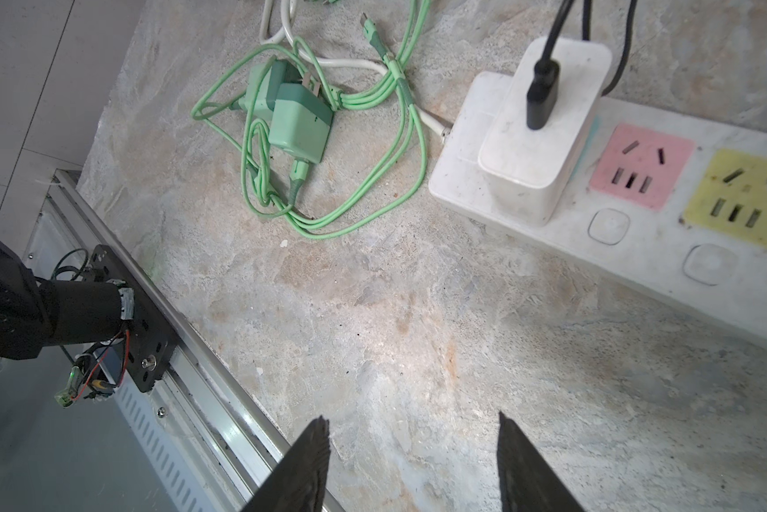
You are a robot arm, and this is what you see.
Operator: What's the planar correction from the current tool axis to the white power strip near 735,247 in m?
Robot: 0.145 m right, 0.035 m up.
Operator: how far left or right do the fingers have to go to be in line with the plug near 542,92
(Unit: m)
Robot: 0.045 m right.
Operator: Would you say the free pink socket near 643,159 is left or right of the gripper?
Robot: Right.
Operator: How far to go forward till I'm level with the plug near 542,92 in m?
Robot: 0.050 m.
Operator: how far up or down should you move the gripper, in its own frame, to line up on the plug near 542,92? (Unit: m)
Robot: 0.091 m up.
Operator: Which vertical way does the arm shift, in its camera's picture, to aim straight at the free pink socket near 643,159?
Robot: Up.
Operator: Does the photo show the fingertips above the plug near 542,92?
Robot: No.
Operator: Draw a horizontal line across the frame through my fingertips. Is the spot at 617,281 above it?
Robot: Yes.
